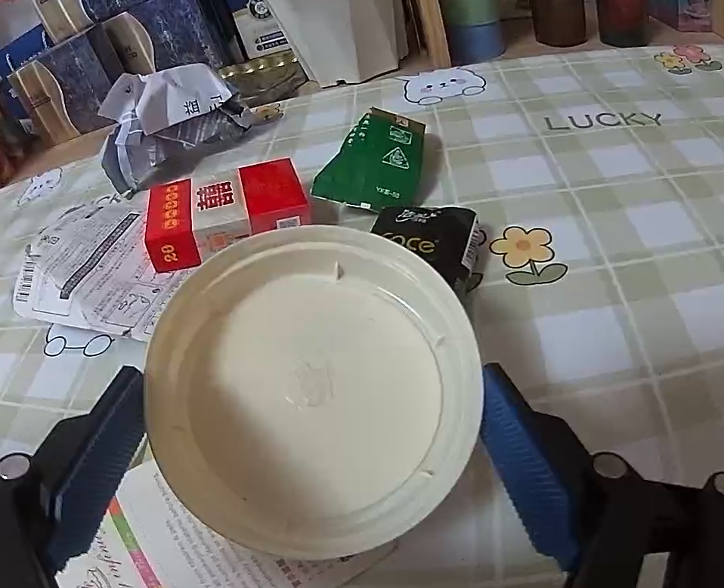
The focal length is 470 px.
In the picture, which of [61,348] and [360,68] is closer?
[61,348]

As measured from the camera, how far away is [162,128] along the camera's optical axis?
0.32 m

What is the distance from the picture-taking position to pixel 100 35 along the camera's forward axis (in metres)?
0.56

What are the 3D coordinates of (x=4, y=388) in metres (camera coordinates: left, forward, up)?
(0.213, 0.218, -0.064)

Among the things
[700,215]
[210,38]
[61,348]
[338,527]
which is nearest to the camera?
[338,527]

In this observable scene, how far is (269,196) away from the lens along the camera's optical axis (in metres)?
0.24

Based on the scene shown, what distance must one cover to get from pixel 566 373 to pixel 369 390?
0.09m

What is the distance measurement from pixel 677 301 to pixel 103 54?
76.5 centimetres

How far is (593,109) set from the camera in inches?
11.33

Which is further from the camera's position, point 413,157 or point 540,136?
point 540,136

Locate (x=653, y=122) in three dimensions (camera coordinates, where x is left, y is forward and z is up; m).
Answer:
(-0.208, 0.263, 0.112)

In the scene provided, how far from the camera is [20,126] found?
0.67 meters

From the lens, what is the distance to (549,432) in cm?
8.9

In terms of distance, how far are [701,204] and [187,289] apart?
0.825 feet

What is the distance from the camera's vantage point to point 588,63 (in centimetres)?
34.5

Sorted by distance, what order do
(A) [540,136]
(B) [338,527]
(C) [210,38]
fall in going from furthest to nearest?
(C) [210,38] > (A) [540,136] > (B) [338,527]

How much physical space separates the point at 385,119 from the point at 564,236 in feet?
0.41

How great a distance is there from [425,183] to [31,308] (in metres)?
0.24

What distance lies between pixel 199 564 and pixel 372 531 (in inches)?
2.51

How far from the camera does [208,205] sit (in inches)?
9.25

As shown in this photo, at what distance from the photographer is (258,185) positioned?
9.72 inches

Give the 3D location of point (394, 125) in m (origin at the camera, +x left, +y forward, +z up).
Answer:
(-0.020, 0.260, 0.098)
